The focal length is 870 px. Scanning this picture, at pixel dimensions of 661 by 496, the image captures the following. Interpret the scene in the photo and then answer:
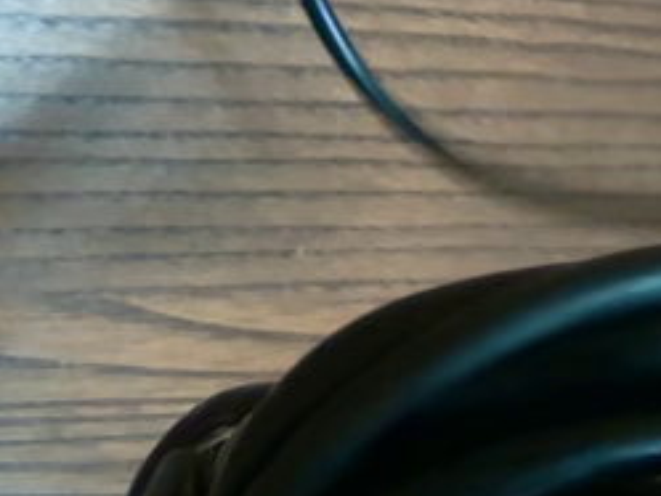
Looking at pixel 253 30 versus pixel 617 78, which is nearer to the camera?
pixel 253 30

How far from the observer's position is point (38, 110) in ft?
0.558

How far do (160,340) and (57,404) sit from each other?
0.087 feet

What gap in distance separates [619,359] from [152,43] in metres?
0.120

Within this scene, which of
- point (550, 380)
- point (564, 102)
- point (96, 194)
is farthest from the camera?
point (564, 102)

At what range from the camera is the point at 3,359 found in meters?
0.176

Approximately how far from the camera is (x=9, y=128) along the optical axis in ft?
0.550

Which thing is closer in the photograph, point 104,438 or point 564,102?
point 104,438

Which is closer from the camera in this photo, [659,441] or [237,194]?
[659,441]

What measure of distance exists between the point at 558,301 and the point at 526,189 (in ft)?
0.512

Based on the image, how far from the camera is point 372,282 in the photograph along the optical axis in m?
0.228

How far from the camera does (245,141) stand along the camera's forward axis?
0.652 feet

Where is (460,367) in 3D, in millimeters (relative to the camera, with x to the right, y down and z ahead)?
(14, 13, 98)

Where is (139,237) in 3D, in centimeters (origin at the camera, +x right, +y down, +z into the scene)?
(-4.2, -0.2, 18.8)

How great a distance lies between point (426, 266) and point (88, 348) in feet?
0.311

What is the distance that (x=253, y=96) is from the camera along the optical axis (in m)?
0.198

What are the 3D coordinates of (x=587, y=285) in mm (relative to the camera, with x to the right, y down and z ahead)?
(30, 4, 104)

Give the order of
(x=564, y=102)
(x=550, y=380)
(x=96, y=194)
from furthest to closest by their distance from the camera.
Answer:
(x=564, y=102)
(x=96, y=194)
(x=550, y=380)

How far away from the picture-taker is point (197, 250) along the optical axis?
0.646 feet

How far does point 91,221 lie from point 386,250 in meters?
0.081

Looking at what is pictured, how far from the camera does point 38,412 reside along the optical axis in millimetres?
182

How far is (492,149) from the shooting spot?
0.244 meters

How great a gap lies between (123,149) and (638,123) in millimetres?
170
